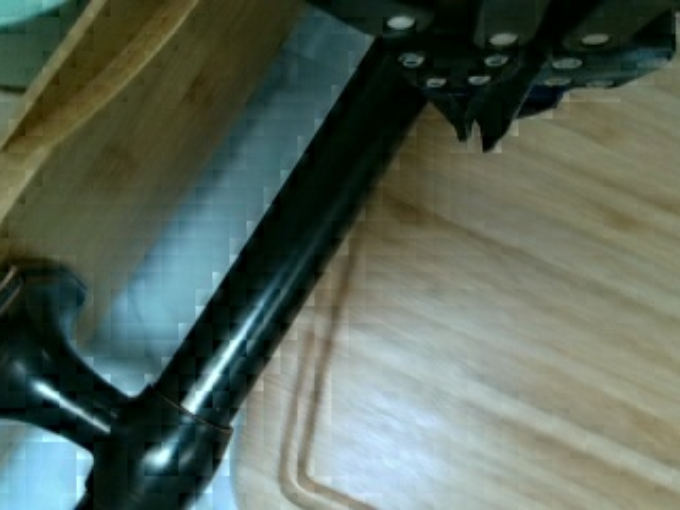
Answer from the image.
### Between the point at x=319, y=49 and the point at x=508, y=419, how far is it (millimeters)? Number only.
156

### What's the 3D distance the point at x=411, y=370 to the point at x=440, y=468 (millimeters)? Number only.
36

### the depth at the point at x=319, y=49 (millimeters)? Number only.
255

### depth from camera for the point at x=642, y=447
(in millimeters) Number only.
236

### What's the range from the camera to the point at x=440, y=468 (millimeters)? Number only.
234

